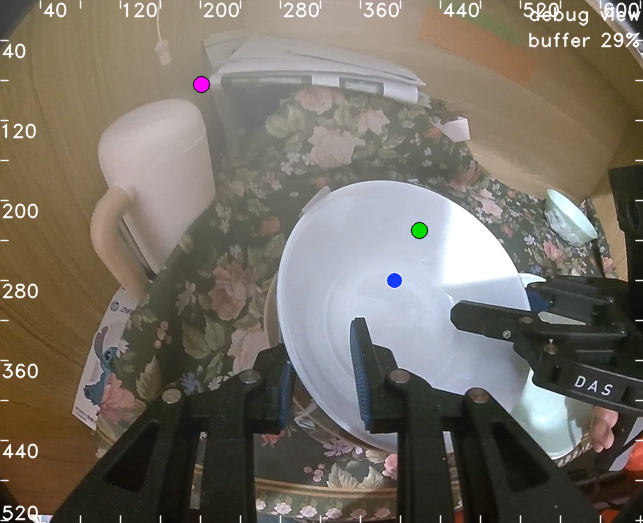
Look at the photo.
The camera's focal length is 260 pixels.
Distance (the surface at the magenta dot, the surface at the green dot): 27.3 cm
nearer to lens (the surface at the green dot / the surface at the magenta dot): the surface at the green dot
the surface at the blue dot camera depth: 15.2 cm
